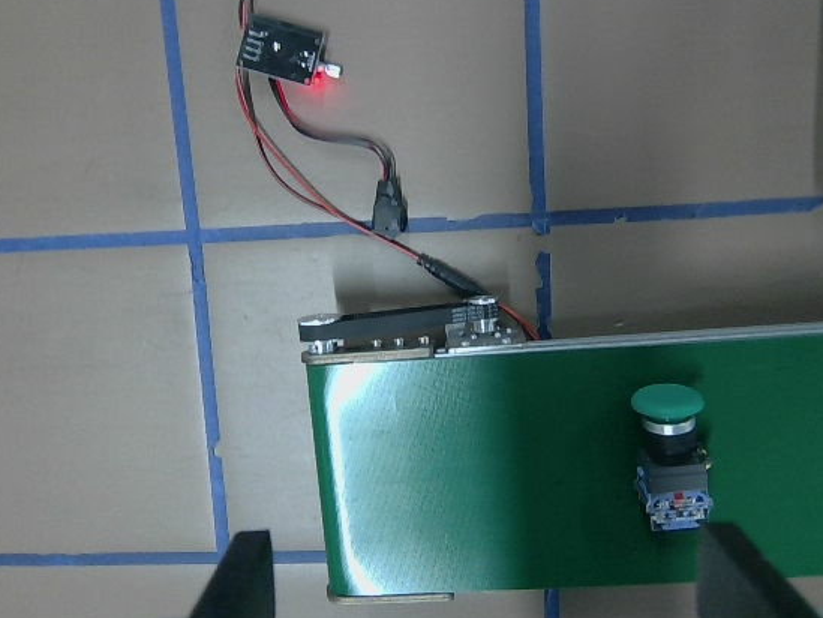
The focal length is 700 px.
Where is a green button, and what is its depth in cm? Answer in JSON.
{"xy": [663, 402], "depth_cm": 39.6}
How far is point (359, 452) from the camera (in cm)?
42.0
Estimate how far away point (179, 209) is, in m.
0.485
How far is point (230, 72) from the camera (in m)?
0.469
